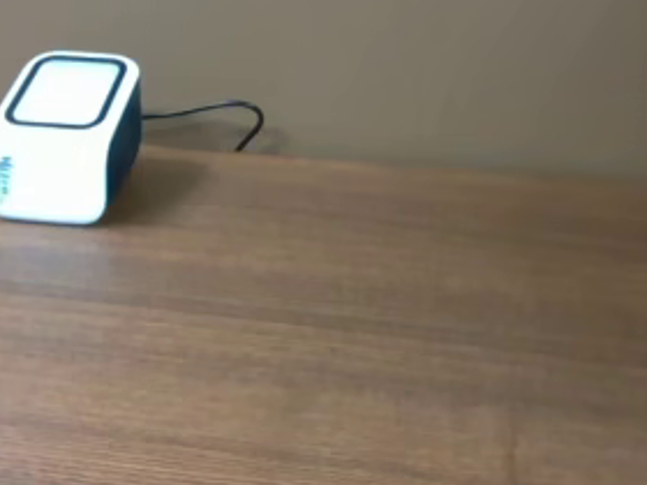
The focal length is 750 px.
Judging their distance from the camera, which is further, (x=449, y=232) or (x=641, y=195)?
(x=641, y=195)

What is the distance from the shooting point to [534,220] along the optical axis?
1.810ft

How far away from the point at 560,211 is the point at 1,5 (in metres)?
0.48

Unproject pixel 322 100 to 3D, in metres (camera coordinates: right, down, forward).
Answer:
(-0.001, -0.119, 0.619)

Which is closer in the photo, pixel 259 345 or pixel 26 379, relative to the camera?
pixel 26 379

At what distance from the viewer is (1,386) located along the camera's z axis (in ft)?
1.24

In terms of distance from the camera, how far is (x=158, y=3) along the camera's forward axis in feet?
1.94

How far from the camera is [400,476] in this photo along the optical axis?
341mm

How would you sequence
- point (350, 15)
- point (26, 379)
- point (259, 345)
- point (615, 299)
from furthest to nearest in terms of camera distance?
point (350, 15) → point (615, 299) → point (259, 345) → point (26, 379)

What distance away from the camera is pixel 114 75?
544 millimetres

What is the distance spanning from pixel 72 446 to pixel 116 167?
235mm

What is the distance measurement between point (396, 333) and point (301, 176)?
0.21 metres

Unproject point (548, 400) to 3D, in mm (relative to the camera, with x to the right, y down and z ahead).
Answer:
(114, 79, 386)

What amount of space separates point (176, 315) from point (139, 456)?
10.6 cm

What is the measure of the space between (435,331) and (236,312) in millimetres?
114

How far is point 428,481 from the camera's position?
1.112ft

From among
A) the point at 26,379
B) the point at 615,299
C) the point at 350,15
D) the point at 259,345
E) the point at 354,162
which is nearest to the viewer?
the point at 26,379

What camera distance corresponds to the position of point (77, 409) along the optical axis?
0.37 metres

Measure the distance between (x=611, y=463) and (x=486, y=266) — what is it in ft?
0.55

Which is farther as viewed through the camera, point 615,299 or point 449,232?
point 449,232

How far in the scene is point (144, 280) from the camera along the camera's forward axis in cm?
46.5

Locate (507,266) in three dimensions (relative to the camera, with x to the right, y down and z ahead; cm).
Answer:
(12.1, 1.5, 49.6)

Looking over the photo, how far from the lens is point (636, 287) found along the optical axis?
1.576ft
